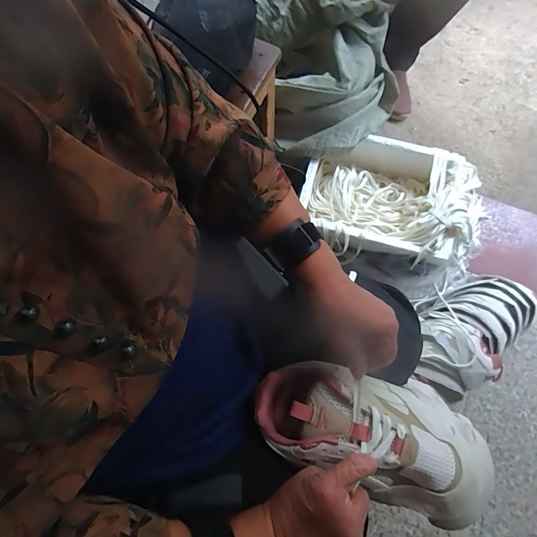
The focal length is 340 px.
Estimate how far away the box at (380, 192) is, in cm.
80.2
